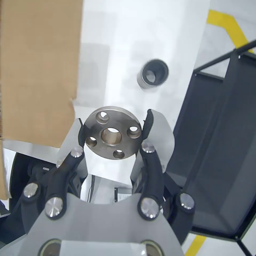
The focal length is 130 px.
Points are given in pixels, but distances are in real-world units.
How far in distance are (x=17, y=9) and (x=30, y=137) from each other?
181 mm

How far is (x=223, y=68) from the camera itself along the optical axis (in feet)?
3.004

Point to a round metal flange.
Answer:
[111, 136]

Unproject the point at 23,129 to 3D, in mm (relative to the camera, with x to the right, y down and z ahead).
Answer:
(-158, 3, 167)

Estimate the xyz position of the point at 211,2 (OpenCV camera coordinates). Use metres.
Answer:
(0.577, -0.840, 0.813)

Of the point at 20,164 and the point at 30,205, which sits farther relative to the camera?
the point at 20,164

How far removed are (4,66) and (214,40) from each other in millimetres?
1164

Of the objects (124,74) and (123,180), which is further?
(123,180)

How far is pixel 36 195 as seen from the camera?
0.061m

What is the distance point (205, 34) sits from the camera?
85.7 centimetres

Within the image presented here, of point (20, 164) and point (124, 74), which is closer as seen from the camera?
point (124, 74)

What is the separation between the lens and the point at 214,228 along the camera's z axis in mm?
654

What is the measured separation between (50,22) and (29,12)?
0.112 ft

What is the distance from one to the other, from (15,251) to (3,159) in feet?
1.604

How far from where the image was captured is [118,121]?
10.9 cm

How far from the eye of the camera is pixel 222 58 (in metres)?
0.569

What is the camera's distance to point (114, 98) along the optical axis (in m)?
0.318

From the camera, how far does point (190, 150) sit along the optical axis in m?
0.964
